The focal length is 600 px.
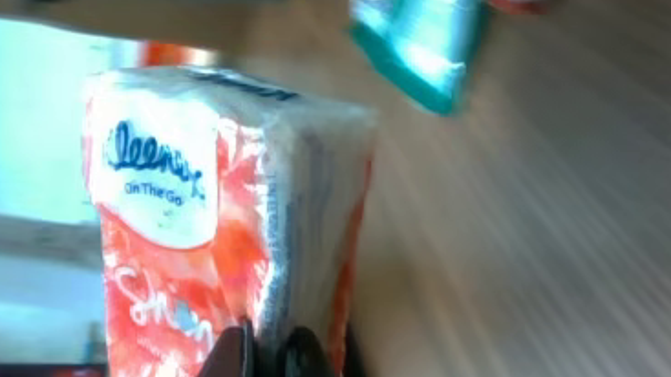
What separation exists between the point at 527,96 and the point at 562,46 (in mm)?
30

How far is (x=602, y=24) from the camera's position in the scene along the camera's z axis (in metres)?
0.249

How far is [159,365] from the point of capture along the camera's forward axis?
0.119 meters

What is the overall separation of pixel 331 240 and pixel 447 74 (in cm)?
25.6

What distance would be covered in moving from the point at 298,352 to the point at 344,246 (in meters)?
0.027

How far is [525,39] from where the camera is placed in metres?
0.293

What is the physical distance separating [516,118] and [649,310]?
0.353ft

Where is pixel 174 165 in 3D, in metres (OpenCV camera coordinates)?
(-0.028, -0.004, 0.101)

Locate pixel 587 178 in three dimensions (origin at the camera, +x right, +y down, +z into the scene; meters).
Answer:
(0.102, -0.005, 0.254)

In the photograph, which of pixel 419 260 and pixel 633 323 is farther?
pixel 419 260

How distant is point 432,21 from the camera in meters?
0.350

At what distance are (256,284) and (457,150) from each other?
26.5 centimetres

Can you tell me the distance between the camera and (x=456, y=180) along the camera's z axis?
34.5 centimetres

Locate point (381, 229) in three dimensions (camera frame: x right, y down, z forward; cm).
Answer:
(3.1, 2.8, 43.1)

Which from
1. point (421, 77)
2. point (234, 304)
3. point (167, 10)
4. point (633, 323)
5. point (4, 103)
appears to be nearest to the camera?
point (234, 304)

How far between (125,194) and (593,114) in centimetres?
20.4

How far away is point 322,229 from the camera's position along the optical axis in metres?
0.100

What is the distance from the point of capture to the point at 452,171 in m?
0.348

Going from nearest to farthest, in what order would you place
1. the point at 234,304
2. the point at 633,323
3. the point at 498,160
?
1. the point at 234,304
2. the point at 633,323
3. the point at 498,160

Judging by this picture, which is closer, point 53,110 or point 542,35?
point 542,35

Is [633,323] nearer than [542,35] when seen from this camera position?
Yes

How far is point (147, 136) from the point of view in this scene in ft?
0.338

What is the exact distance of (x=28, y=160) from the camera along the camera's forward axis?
8.871ft
